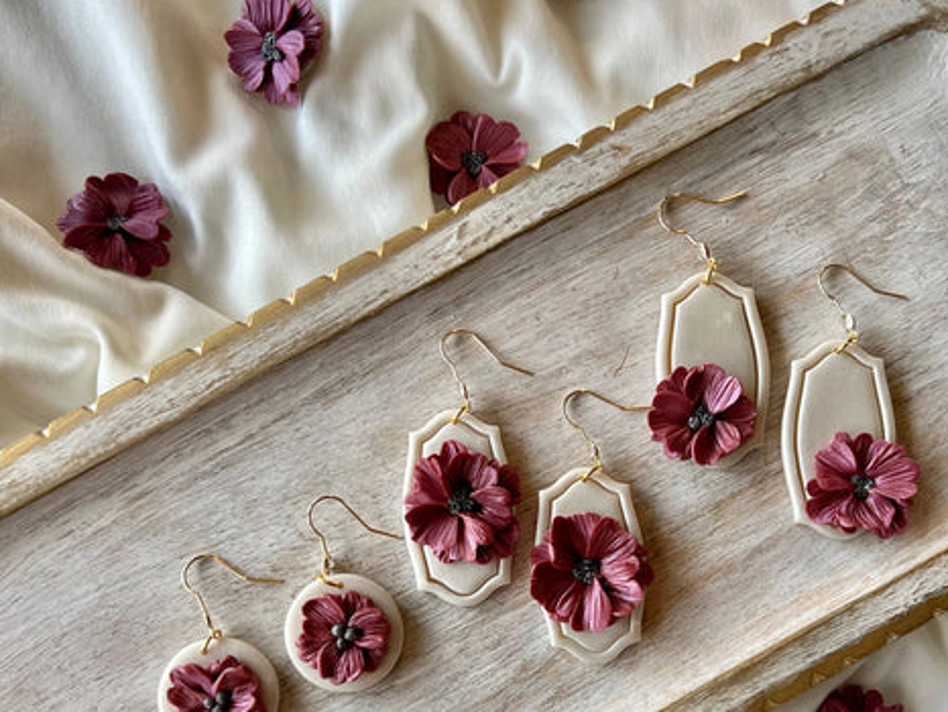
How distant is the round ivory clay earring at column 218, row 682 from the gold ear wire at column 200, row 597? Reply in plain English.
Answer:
The distance is about 1.8 cm.
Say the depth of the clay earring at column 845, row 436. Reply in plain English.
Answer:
The camera is 37.6 cm from the clay earring at column 845, row 436.
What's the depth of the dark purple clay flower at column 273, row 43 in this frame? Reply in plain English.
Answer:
It's 39.8 cm away.
